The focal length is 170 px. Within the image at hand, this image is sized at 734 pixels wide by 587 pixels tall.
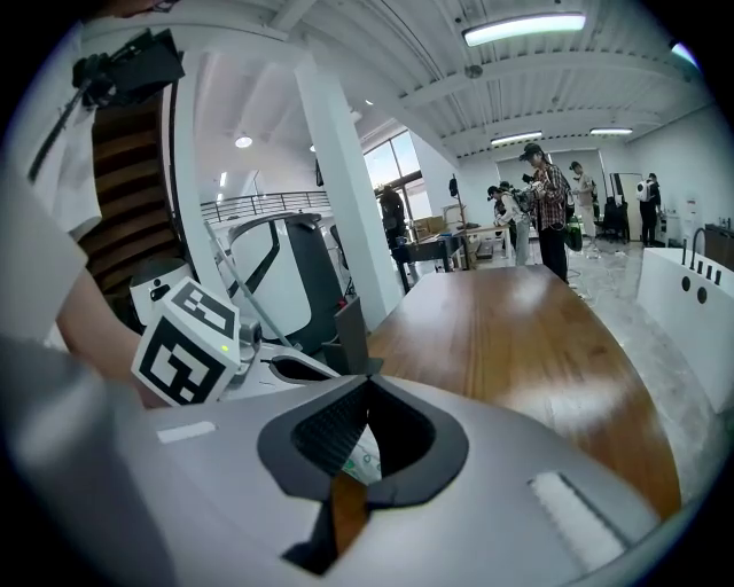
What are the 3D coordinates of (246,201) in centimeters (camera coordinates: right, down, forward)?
(-412.0, -303.3, 470.8)

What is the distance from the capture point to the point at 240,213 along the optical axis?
449.1cm

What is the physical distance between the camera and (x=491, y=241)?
14.763 feet

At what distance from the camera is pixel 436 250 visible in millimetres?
1336

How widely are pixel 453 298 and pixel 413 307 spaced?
0.144 m

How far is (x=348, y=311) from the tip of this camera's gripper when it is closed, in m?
0.199

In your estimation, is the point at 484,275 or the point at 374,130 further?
the point at 374,130

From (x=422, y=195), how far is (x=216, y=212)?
6.852 metres

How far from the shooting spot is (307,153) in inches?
216.27

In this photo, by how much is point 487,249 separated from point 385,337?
15.088ft

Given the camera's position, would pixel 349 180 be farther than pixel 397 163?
No

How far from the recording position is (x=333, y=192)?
101.0cm

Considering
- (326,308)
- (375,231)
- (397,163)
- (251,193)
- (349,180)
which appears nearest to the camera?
(349,180)

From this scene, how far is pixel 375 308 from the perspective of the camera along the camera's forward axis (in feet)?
3.888

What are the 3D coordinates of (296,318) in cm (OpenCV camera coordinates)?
(-49.3, 18.2, 112.1)

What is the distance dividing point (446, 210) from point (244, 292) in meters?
6.017

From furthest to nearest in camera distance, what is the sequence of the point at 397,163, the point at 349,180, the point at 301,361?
the point at 397,163 > the point at 349,180 > the point at 301,361

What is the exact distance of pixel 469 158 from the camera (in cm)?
405.4

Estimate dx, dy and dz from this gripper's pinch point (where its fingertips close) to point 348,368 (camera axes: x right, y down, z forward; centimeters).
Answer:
(-3.3, 9.5, 20.7)

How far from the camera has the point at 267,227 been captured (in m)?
0.991

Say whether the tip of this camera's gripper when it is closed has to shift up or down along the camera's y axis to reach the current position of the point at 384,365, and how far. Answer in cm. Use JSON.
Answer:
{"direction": "down", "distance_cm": 10.6}

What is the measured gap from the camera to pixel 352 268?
1.168 m

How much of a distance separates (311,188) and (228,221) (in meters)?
3.241

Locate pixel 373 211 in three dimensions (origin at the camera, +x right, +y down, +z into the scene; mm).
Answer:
(29, -514, 1052)

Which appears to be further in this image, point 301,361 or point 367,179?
point 367,179

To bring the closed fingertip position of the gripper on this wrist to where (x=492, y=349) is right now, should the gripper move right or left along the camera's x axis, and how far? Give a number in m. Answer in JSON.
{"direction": "right", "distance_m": 0.258}

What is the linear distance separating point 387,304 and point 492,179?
18.509 feet
